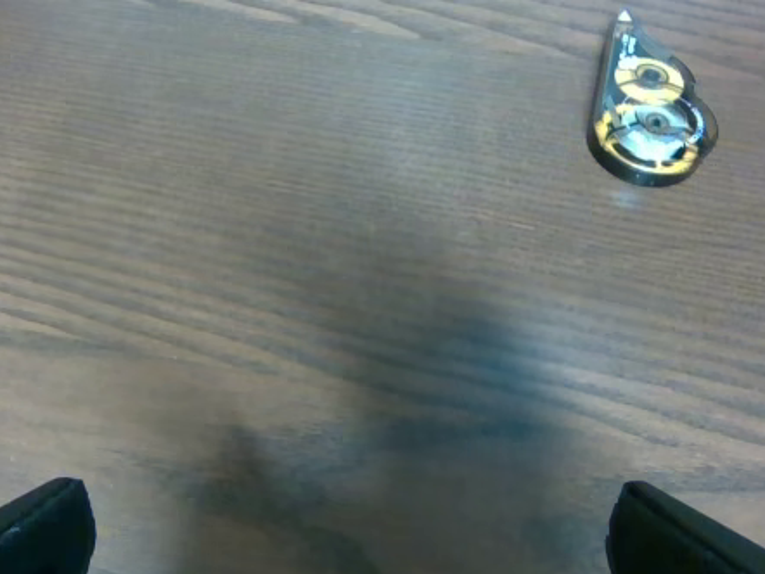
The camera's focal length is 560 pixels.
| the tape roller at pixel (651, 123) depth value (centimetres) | 22.5 |
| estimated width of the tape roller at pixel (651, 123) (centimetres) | 5.6 |
